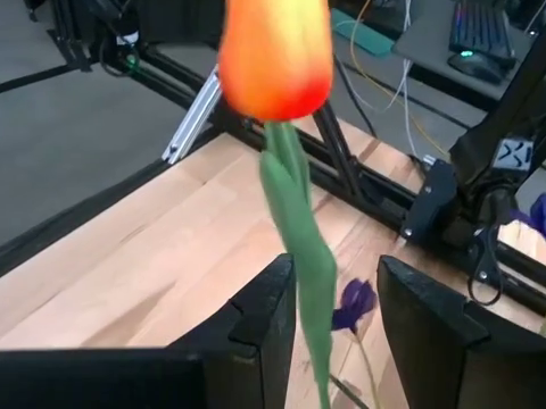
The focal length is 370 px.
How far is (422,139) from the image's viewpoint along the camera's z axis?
7.275ft

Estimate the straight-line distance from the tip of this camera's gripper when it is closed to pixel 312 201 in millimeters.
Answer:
397

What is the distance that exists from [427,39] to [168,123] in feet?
4.417

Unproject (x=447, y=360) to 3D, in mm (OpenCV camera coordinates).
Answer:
(31, 28, 62)

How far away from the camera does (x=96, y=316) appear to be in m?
0.349

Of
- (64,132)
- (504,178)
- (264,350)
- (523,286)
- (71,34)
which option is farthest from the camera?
(71,34)

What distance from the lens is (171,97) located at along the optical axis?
599mm

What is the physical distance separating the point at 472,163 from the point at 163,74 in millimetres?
496

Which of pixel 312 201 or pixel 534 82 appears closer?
pixel 534 82

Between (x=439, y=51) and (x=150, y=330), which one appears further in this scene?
(x=439, y=51)

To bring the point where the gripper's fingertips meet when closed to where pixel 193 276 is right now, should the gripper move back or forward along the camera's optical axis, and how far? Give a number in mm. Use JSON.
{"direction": "forward", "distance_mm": 286}

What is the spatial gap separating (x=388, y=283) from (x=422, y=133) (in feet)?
7.907

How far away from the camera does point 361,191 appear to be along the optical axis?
1.642 feet

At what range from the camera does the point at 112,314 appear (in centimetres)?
35.3

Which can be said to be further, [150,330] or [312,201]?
[312,201]

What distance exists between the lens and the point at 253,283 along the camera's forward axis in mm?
85

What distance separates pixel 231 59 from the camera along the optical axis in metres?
0.102

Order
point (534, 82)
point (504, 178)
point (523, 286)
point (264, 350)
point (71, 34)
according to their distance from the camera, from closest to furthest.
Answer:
point (264, 350), point (534, 82), point (504, 178), point (523, 286), point (71, 34)

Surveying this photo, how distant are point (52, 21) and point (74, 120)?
2.991 feet

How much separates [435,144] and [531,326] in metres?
1.972

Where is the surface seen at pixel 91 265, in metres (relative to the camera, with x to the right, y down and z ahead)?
(-0.180, 0.061, 0.383)

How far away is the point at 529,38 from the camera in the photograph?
3.301ft

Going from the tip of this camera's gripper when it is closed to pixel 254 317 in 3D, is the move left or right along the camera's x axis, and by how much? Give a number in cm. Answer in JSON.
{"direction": "left", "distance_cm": 2.4}

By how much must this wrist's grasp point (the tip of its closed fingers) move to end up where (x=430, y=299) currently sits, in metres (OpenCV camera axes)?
(0.011, 0.001, -0.036)

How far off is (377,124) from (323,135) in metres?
1.885

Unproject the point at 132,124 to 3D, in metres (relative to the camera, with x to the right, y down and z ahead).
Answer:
(-0.667, -0.384, 1.825)

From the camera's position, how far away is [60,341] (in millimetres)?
329
